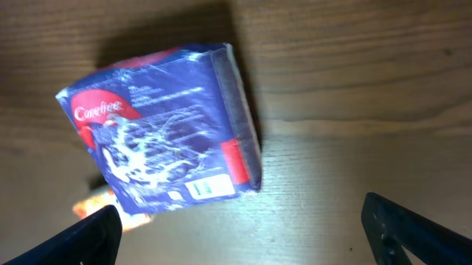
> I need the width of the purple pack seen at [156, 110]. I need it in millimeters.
Probably around 125 mm.
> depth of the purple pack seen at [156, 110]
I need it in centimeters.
It's about 16.1 cm away.
